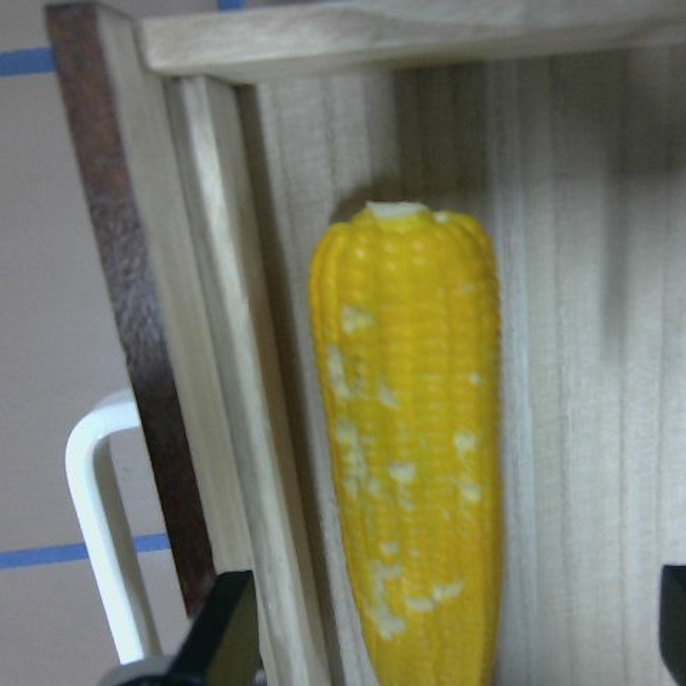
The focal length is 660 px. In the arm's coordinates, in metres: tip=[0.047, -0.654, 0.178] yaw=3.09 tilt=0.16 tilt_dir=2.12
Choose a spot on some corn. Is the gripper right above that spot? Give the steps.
Corn: pixel (405, 289)
Where the gripper would land: (443, 551)
Offset right in the picture ≈ -0.010 m
Offset up in the picture ≈ 0.071 m
Picture right, in the arm's axes = (cos(yaw), sin(yaw)) = (cos(3.09), sin(3.09)) = (-0.999, 0.052)
Picture up, in the arm's axes = (-sin(yaw), cos(yaw)) = (-0.052, -0.999)
Move = offset right * picture right + offset up * picture up = -0.010 * (-0.999, 0.052) + 0.071 * (-0.052, -0.999) = (0.006, -0.071) m
Target = tip + move = (0.047, -0.654) + (0.006, -0.071) = (0.053, -0.725) m
Length of the move = sqrt(0.006^2 + (-0.071)^2) = 0.071 m
Lined up (within 0.02 m)? 0.071 >= 0.02, so no
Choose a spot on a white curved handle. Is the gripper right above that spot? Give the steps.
White curved handle: pixel (97, 503)
Where the gripper would land: (443, 551)
Offset right in the picture ≈ -0.091 m
Offset up in the picture ≈ 0.014 m
Picture right, in the arm's axes = (cos(yaw), sin(yaw)) = (cos(3.09), sin(3.09)) = (-0.999, 0.052)
Picture up, in the arm's axes = (-sin(yaw), cos(yaw)) = (-0.052, -0.999)
Move = offset right * picture right + offset up * picture up = -0.091 * (-0.999, 0.052) + 0.014 * (-0.052, -0.999) = (0.090, -0.019) m
Target = tip + move = (0.047, -0.654) + (0.090, -0.019) = (0.137, -0.673) m
Length of the move = sqrt(0.090^2 + (-0.019)^2) = 0.092 m
Lined up (within 0.02 m)? 0.092 >= 0.02, so no
